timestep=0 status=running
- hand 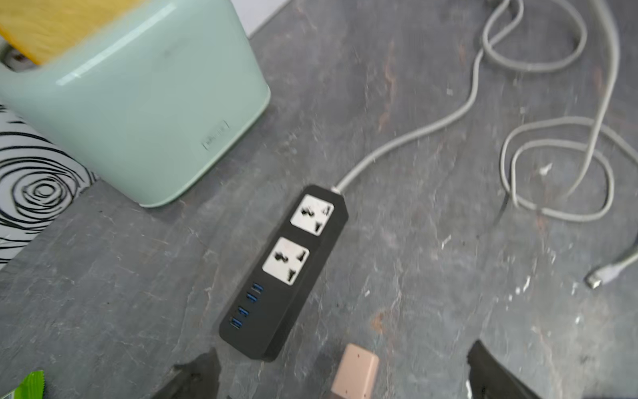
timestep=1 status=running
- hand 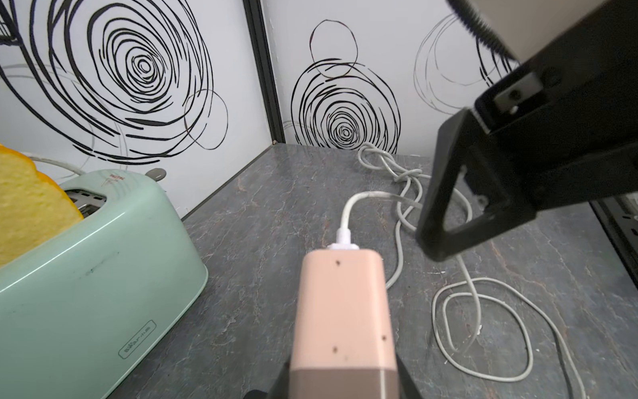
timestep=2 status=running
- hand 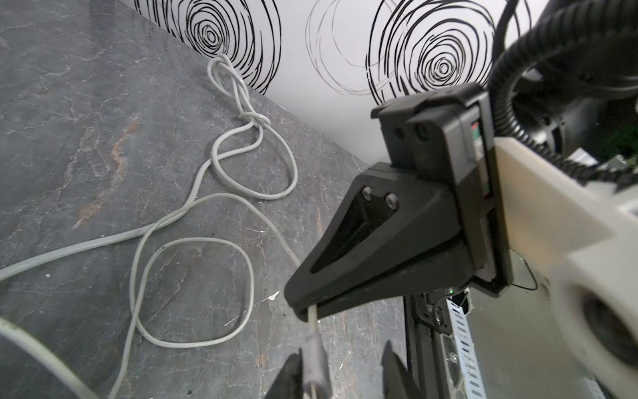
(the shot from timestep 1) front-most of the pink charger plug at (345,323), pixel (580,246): pink charger plug at (345,323)
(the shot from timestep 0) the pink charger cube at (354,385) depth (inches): 7.1
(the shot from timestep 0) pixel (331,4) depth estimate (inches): 21.1
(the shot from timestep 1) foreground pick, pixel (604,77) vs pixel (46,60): pixel (604,77)
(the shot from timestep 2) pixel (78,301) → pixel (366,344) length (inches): 10.8
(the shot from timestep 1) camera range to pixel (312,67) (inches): 27.9
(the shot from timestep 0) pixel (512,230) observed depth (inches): 9.6
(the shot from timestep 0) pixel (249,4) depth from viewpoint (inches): 21.7
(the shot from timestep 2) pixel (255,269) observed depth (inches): 12.3
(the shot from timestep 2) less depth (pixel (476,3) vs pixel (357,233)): pixel (357,233)
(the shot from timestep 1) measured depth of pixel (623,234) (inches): 14.0
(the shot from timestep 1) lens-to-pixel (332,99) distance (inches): 28.6
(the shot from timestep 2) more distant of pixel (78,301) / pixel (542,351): pixel (542,351)
